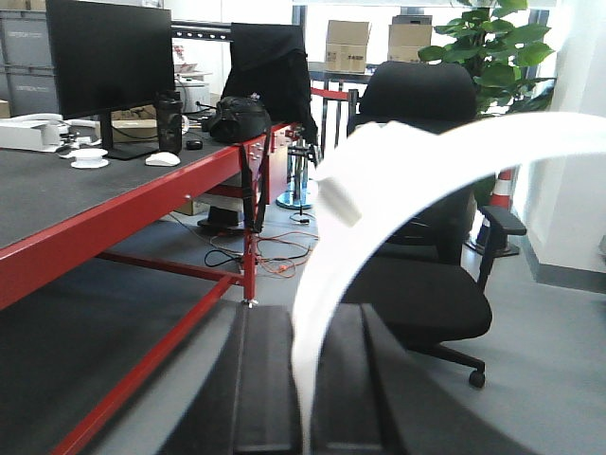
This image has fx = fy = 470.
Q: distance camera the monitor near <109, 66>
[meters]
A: 1.41 meters
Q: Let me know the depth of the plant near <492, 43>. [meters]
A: 2.51 meters
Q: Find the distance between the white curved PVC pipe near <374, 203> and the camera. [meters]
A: 0.09 meters
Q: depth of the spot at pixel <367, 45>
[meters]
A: 2.72 meters
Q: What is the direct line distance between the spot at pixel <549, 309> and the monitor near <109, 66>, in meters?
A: 2.02 meters
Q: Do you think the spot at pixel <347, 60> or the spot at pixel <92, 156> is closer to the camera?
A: The spot at pixel <92, 156>
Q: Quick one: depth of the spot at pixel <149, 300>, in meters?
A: 2.08 meters
